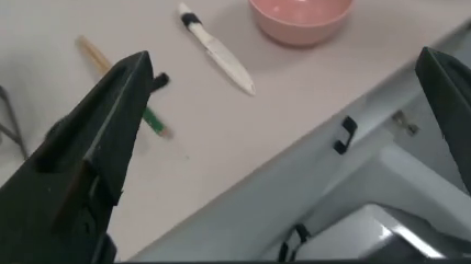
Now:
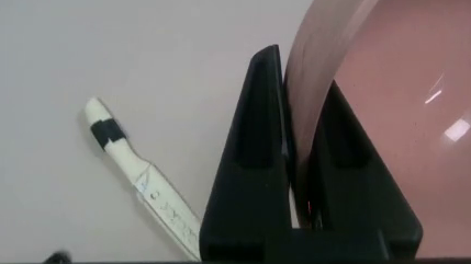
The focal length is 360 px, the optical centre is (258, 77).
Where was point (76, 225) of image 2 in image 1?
[172, 63]
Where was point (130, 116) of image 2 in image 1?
[203, 14]
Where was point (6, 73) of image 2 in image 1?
out of view
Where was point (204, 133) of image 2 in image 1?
[250, 26]
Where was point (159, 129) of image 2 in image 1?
[221, 22]
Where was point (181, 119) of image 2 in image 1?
[236, 18]
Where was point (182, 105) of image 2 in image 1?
[237, 11]
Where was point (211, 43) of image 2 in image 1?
out of view
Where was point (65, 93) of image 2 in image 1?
[164, 0]
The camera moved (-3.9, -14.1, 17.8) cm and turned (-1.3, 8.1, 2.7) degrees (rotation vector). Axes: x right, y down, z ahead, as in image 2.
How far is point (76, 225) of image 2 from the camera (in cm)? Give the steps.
Same point in image 1: (172, 63)
Lens distortion: small
Corrected for the turn = (172, 63) rotated by (1.3, -8.1, -2.7) degrees = (115, 59)
Parallax in y = 59 - 225 = -166 px
Pixels from centre = 59 - 77 = -18 px
Depth = (focal length * move down - pixels from centre * move ahead) / parallax = (360 * (-14.1) - (-18) * 17.8) / (-166) = (-5076 - (-320.4)) / (-166) = -4755.6 / (-166) = 28.6 cm
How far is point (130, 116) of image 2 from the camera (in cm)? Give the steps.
Same point in image 1: (203, 14)
Lens distortion: small
Corrected for the turn = (203, 14) rotated by (1.3, -8.1, -2.7) degrees = (146, 7)
Parallax in y = 7 - 116 = -109 px
Pixels from centre = 7 - 77 = -70 px
Depth = (focal length * move down - pixels from centre * move ahead) / parallax = (360 * (-14.1) - (-70) * 17.8) / (-109) = (-5076 - (-1246)) / (-109) = -3830 / (-109) = 35.1 cm
